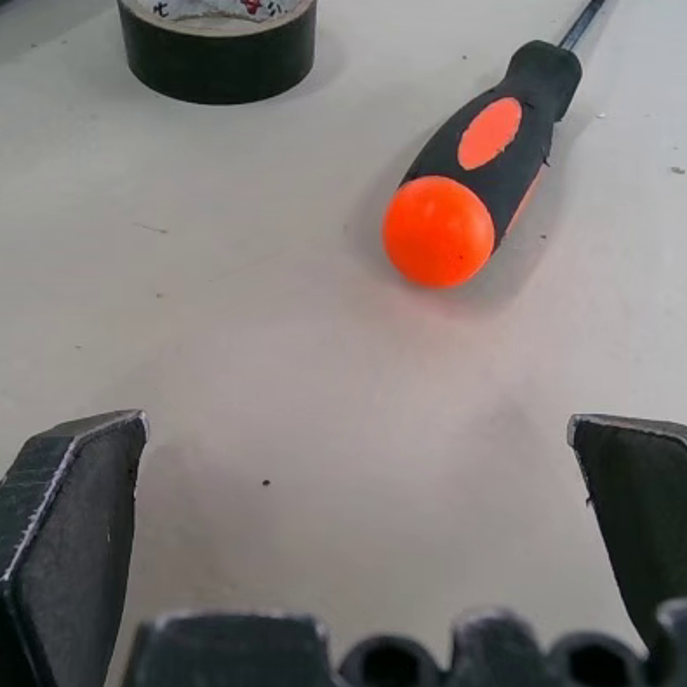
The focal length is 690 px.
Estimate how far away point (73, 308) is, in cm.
14.3
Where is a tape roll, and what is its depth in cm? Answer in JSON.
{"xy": [214, 37], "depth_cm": 17.2}
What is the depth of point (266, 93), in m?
0.19
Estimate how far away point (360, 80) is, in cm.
19.9
